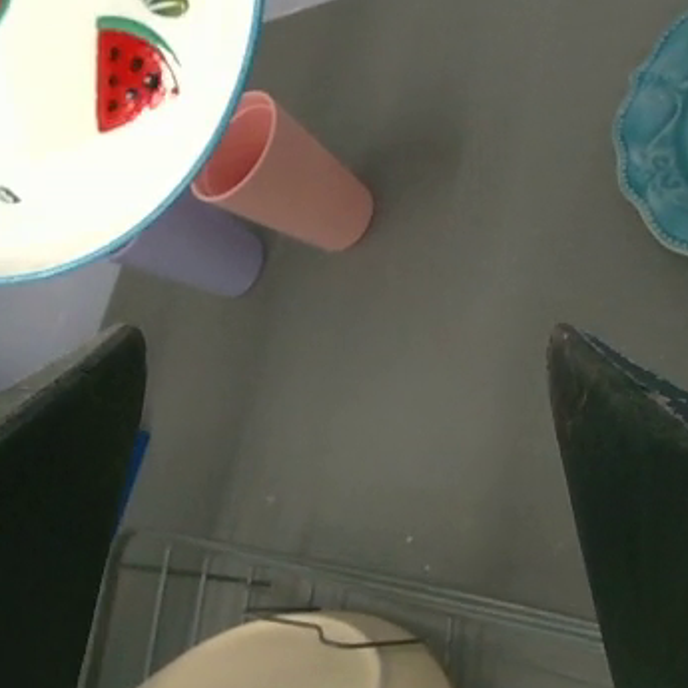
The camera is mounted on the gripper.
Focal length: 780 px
Moving forward 0.6 m along where it's aimed, does the hand stay short of the salmon-pink cup @ (270, 172)? True or false?
False.
How much do the fingers need to go left or right to get in line with the white plate @ (260, 665)? No need to be exact. Tell me briefly.
I'd say 0.05 m to the left.
If we only count the gripper's forward direction, how far is the white plate @ (260, 665) from the fingertips? No need to be exact. Tell me briefly.
That'd be 0.01 m.
Left or right: which way must the jaws travel to line up with the salmon-pink cup @ (270, 172)? Tell me briefly.
Left, as far as I can tell.
